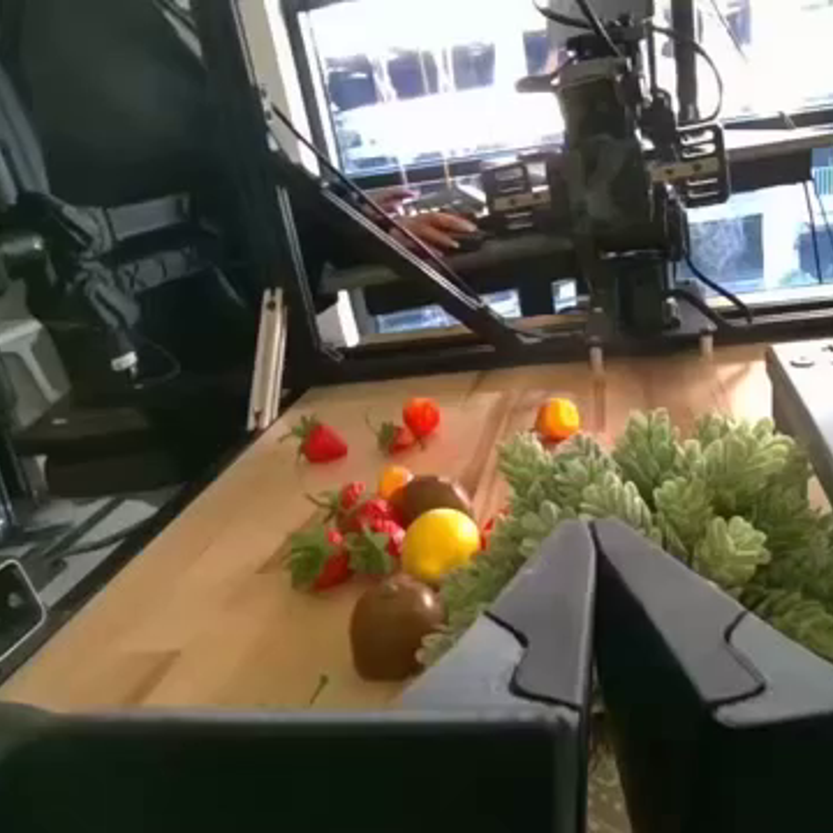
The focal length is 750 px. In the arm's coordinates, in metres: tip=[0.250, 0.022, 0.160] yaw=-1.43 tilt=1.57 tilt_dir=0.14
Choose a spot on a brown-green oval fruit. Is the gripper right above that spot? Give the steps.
Brown-green oval fruit: at (433, 494)
Where the gripper would land: (631, 769)
Gap right in the image ~ -0.093 m
Gap up in the image ~ 0.328 m
Image right, in the arm's axes = (cos(yaw), sin(yaw)) = (cos(-1.43), sin(-1.43)) = (0.140, -0.990)
Image up, in the arm's axes = (-sin(yaw), cos(yaw)) = (0.990, 0.140)
Move = gap right * image right + gap up * image up = -0.093 * (0.140, -0.990) + 0.328 * (0.990, 0.140) = (0.312, 0.138) m
Goal = tip + move = (0.250, 0.022) + (0.312, 0.138) = (0.562, 0.160) m
Length of the move = sqrt(0.312**2 + 0.138**2) = 0.341 m
Lined up (within 0.02 m)? 0.341 >= 0.02, so no
